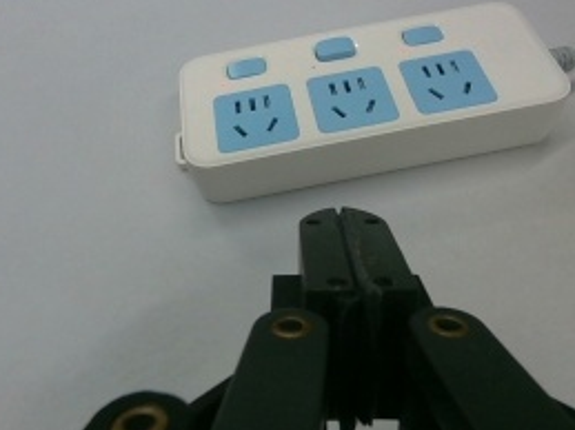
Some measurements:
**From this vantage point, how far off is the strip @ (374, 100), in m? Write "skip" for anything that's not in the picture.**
0.205 m

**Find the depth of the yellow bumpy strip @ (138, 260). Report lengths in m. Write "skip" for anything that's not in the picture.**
skip

